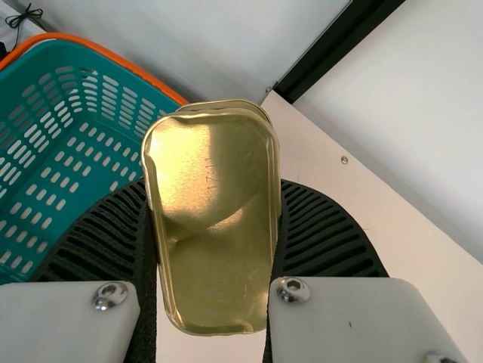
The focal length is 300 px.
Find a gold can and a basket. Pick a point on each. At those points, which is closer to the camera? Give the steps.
Gold can: pixel (215, 228), depth ≈ 10.7 cm
Basket: pixel (87, 159), depth ≈ 56.1 cm
Comparison: 10.7 < 56.1
Closer: gold can
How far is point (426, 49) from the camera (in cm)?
36.3
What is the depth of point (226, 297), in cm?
11.3
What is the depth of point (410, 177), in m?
0.555
